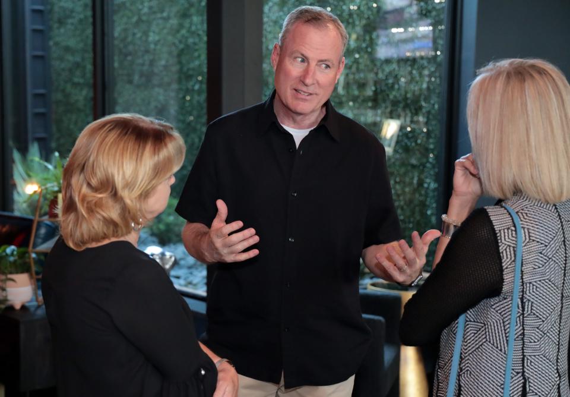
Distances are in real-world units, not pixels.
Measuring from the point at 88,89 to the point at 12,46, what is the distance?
1.34 m

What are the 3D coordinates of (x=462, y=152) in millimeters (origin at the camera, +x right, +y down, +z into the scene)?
(1002, -259, 3895)

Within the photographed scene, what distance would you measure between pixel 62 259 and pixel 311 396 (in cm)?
97

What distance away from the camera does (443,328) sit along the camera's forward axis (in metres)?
1.65

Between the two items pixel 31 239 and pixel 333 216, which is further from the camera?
pixel 31 239

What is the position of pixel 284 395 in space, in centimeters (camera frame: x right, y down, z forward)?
(0, 63, 220)

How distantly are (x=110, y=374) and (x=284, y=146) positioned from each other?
0.97 meters

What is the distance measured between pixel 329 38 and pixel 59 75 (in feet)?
13.2

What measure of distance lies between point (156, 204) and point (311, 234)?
25.5 inches

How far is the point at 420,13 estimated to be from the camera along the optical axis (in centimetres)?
405

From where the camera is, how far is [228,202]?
224 centimetres

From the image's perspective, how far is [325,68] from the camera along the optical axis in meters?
2.21

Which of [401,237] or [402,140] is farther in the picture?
[402,140]

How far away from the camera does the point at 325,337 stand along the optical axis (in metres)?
2.18

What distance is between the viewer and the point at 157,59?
14.6ft

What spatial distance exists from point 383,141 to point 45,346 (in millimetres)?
2207

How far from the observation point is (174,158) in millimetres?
1674

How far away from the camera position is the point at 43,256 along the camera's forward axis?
4.01 m

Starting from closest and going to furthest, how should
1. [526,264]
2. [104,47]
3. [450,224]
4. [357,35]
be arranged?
[526,264], [450,224], [357,35], [104,47]

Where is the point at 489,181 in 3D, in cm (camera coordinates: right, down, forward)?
(49, -4, 164)

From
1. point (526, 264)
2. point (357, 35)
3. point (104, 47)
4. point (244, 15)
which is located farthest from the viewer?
point (104, 47)

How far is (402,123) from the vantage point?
4.16 meters

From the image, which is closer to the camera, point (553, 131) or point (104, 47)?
point (553, 131)
